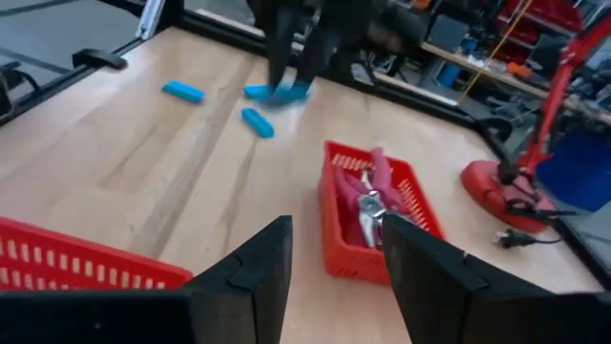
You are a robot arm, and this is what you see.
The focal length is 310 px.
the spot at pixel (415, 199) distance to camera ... 13.1 inches
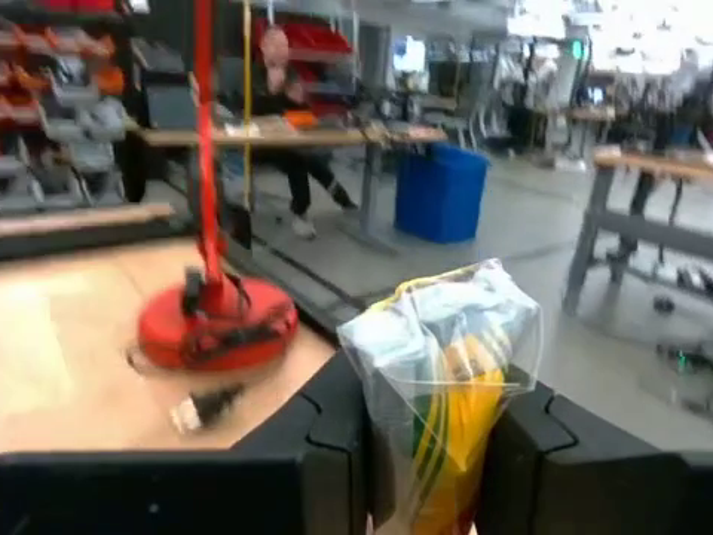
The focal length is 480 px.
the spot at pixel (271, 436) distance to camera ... 2.4 inches
